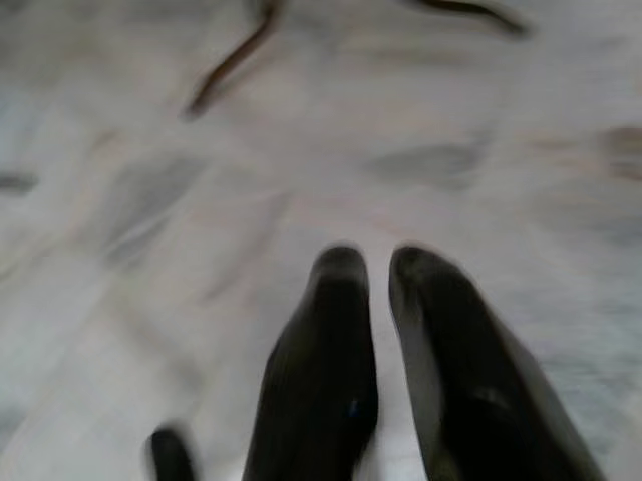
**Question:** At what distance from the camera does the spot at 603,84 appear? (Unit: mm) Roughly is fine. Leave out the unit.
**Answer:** 772

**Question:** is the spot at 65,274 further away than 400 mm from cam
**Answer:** yes

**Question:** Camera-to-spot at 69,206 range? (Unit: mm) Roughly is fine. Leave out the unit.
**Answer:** 819

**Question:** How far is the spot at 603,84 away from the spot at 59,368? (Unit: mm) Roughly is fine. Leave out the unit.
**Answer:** 1170

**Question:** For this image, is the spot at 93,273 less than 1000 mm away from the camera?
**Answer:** yes

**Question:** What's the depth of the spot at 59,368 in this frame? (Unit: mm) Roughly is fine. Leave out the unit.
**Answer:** 767

